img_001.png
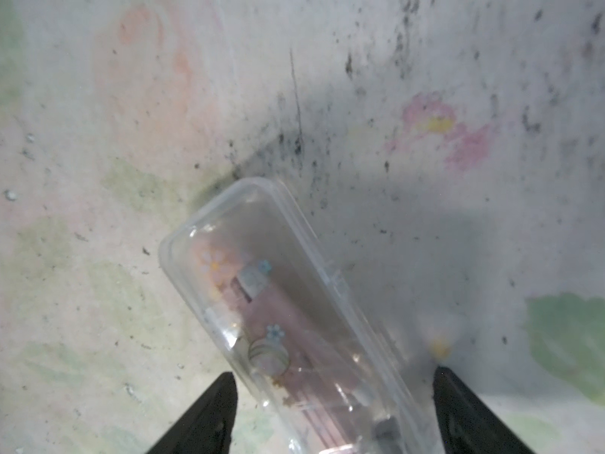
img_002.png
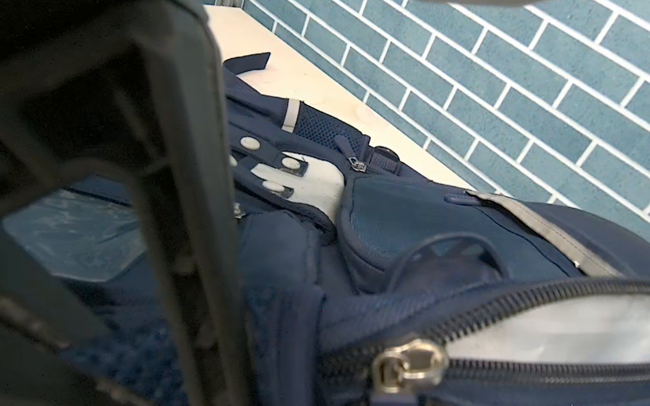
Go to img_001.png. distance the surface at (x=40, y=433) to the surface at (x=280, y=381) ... 14 cm
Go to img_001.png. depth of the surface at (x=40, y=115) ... 10 cm
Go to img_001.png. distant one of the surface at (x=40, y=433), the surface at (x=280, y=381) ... the surface at (x=40, y=433)
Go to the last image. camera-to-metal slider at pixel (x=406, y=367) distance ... 9 cm
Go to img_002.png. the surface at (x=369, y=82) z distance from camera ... 65 cm
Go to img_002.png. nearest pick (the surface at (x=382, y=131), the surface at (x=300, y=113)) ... the surface at (x=300, y=113)
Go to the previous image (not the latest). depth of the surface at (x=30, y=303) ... 13 cm
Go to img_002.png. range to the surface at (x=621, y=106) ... 44 cm
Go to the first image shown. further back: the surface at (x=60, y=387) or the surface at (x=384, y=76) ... the surface at (x=60, y=387)
